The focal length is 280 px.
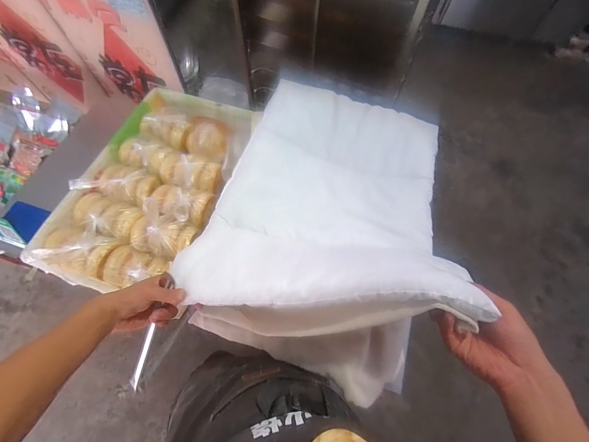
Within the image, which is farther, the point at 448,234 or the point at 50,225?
the point at 448,234

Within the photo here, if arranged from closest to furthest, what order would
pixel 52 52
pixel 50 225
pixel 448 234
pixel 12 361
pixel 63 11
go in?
pixel 12 361, pixel 50 225, pixel 63 11, pixel 52 52, pixel 448 234

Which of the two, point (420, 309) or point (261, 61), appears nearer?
point (420, 309)

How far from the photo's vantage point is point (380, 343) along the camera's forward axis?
0.546m

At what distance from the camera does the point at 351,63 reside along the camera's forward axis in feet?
3.114

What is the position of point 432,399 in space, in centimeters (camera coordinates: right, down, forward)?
(64.4, 83.2, 129.5)

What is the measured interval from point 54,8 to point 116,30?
258mm

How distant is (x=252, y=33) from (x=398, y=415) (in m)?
1.828

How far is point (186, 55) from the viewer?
170.0 centimetres

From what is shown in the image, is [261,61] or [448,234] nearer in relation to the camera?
[261,61]

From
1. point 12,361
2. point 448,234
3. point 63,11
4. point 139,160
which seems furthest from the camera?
point 448,234

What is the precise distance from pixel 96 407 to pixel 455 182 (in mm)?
2327

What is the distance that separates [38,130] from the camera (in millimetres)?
988

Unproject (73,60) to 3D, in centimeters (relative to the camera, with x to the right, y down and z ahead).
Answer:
(-94.7, -68.4, 118.5)

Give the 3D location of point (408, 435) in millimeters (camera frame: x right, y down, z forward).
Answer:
(533, 1002, 1293)

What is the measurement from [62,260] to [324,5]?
1.000 meters

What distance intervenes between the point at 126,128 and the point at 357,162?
68.6 cm

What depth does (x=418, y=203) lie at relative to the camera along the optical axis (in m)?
0.642

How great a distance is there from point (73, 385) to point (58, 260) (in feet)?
3.597

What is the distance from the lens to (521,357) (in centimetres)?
31.5

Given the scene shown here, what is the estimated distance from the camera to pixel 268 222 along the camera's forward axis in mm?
627

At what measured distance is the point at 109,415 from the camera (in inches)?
50.97

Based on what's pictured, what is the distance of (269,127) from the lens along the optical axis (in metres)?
0.768
